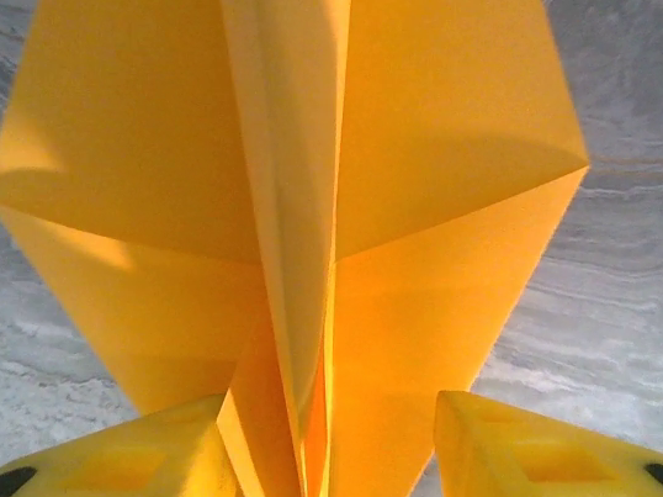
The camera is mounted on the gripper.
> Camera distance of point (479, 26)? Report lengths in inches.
about 3.7 in
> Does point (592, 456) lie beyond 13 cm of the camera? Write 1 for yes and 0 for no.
0
